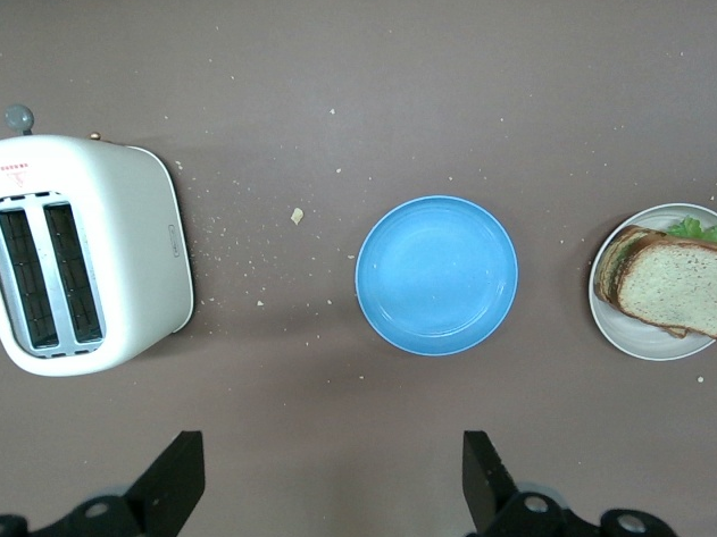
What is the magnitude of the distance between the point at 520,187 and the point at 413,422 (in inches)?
13.32

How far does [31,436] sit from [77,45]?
1.673 ft

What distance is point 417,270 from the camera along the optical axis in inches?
21.83

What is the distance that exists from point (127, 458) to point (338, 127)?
52.6 cm

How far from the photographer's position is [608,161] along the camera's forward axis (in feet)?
1.773

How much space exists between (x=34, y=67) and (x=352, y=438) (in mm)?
605

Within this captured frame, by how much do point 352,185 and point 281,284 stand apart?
0.154 meters

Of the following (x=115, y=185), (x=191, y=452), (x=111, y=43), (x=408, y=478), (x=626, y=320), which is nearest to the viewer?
(x=191, y=452)

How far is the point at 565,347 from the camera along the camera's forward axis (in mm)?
577

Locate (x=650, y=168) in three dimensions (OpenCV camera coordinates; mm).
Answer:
(364, -125, 542)

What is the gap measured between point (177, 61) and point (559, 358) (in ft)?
1.987

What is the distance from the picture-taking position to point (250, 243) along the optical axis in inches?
21.84

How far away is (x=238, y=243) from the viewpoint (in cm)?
55.5

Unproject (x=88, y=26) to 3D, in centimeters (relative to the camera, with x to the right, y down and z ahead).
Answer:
(-31.5, -28.2, 51.6)

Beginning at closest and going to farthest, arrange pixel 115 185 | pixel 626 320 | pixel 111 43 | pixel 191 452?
pixel 191 452
pixel 115 185
pixel 111 43
pixel 626 320

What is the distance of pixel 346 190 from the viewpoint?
545mm

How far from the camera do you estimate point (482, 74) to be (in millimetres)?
523

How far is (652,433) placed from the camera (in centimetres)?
59.4

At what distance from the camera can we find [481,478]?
0.403 ft

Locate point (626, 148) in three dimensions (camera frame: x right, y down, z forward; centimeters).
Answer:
(33.1, -14.9, 53.7)

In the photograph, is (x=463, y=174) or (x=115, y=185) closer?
(x=115, y=185)

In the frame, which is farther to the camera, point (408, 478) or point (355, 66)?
point (408, 478)

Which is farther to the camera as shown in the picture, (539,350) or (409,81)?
(539,350)
